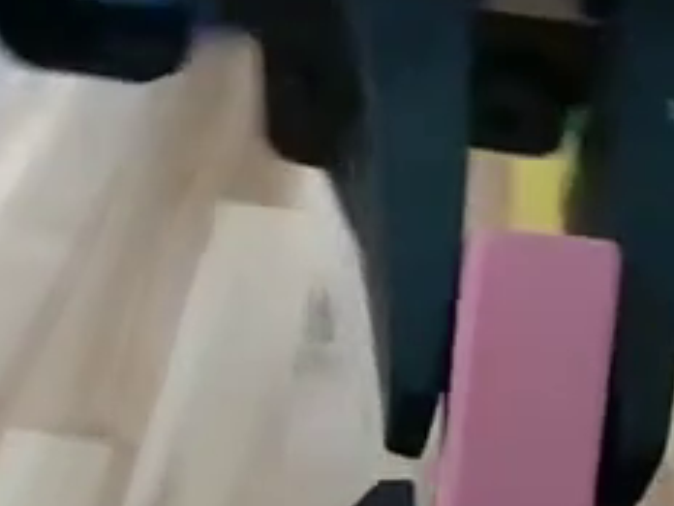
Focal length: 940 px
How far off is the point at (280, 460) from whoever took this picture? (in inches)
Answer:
around 11.9 inches
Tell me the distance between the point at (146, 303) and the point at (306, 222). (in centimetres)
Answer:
around 8.5 centimetres
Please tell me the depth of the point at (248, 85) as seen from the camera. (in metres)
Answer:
around 0.513 metres
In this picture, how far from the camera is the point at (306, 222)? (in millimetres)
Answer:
around 414 millimetres
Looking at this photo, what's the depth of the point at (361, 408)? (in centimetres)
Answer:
around 32.3 centimetres
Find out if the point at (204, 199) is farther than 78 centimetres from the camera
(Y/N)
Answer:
N
